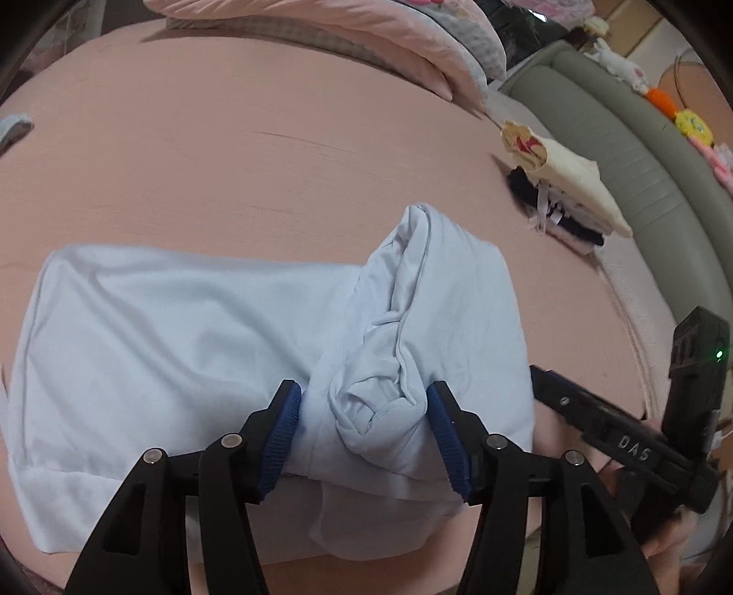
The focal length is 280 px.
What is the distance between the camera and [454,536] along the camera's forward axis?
11.9 centimetres

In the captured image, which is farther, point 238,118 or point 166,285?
point 238,118

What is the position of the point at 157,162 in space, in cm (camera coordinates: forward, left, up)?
(14.9, 15.7, 11.3)

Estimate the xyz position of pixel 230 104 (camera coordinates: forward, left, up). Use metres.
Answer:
(0.212, 0.140, 0.217)

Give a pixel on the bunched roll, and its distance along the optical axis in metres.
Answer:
[380, 408], 0.102 metres

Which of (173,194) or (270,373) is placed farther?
(173,194)

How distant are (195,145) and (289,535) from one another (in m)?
0.267

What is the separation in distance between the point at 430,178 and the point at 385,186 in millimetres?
74

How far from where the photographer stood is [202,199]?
153mm

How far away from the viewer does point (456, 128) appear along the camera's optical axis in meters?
0.419

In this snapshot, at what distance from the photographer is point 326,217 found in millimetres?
187

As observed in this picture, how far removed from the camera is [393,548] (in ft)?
0.325

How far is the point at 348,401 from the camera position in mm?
105

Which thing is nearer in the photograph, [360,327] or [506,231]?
[360,327]

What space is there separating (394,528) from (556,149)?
1.548ft

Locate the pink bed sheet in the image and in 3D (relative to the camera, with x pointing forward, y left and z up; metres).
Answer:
[229, 160], at (0.176, 0.103, 0.115)

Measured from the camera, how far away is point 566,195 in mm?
310

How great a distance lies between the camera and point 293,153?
0.206 m

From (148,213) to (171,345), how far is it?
9.7 cm

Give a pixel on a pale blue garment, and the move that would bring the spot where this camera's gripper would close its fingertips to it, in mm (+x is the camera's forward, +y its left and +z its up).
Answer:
[183,348], offset (-26, 78, 19)
